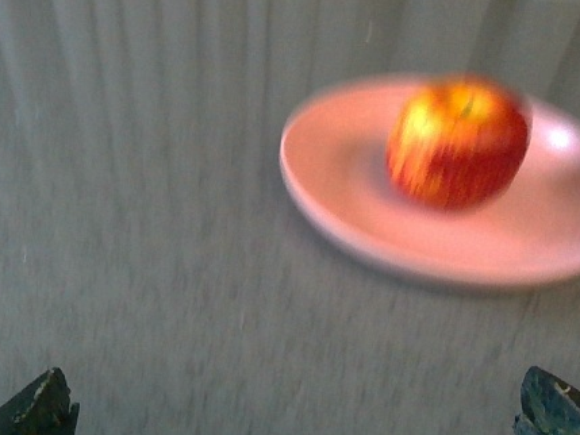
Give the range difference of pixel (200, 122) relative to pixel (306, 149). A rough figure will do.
Pixel (200, 122) is farther by 6 centimeters.
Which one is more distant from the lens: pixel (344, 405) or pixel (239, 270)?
It's pixel (239, 270).
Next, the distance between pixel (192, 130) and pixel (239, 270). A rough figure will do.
Looks like 15 centimeters.
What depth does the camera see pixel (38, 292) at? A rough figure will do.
Close to 26 centimeters.
